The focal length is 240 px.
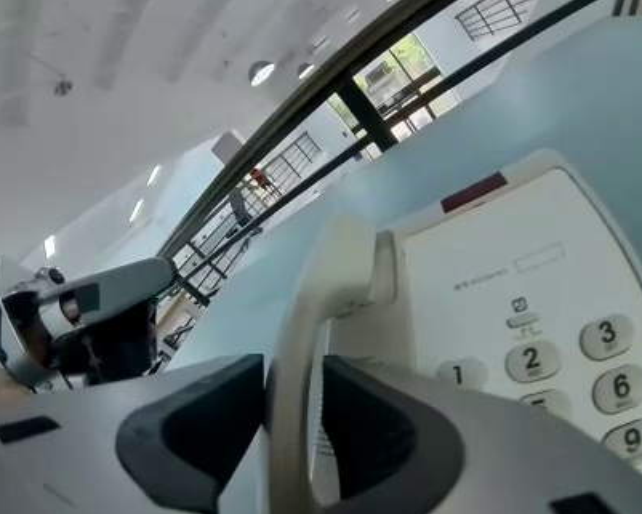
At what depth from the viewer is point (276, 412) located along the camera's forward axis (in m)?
0.09

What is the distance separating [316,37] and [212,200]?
6.24 m

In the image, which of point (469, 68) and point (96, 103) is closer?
point (469, 68)

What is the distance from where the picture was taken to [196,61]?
127.93 inches

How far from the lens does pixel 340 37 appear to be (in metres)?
4.55

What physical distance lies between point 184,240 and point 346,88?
41.33 inches

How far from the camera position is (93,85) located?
6.738 ft

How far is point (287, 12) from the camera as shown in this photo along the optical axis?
3.54m

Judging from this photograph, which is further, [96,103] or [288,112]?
[96,103]

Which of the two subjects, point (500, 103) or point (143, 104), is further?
point (143, 104)

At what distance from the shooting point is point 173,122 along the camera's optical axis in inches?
154.08

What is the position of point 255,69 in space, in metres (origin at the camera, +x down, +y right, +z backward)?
(-3.001, -1.011, -3.126)

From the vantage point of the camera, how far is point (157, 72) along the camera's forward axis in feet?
9.26

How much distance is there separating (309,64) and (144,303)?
7169mm

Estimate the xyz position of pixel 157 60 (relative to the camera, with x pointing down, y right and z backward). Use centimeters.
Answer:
(-311.1, -255.7, -260.1)

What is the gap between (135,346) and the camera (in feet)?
0.53

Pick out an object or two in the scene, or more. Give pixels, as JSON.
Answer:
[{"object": "cream handset", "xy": [324, 309]}]

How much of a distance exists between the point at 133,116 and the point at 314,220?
4745 millimetres
